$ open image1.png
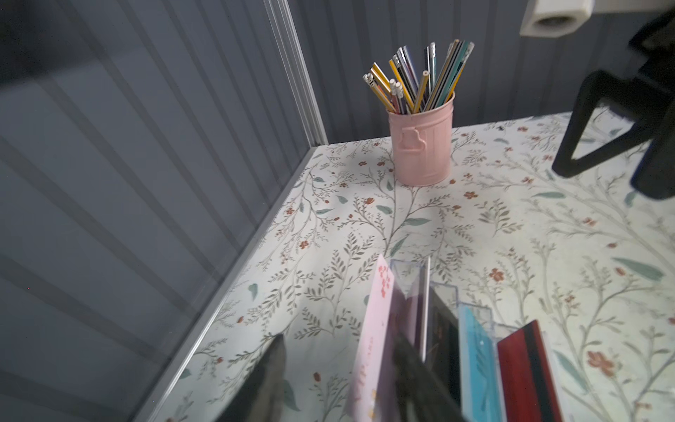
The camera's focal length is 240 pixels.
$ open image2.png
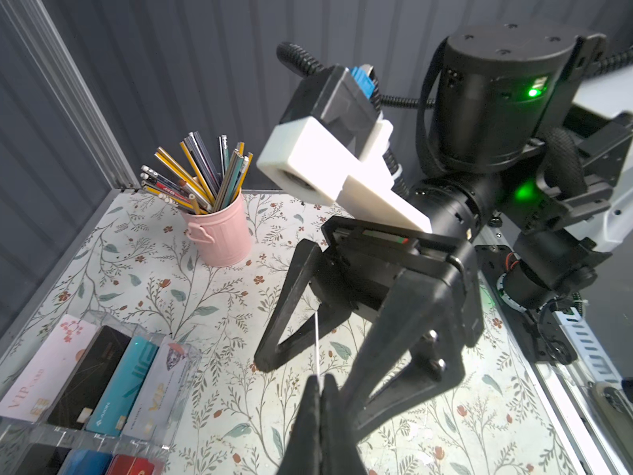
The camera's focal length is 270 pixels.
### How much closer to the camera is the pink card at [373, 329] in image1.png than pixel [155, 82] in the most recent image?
344 mm

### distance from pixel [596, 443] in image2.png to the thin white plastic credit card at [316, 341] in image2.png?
404 mm

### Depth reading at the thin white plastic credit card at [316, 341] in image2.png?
169 mm

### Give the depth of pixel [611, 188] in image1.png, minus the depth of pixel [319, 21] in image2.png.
-135 mm

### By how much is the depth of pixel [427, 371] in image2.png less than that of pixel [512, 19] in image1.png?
283 mm

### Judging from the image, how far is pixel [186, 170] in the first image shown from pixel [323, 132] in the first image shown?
398 mm

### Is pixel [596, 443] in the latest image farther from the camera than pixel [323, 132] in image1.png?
No

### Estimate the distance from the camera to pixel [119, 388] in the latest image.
279 mm

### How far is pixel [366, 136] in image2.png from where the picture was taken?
115 mm

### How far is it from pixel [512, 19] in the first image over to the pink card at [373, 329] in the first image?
553 mm

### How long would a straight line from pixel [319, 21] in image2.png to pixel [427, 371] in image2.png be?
488 mm

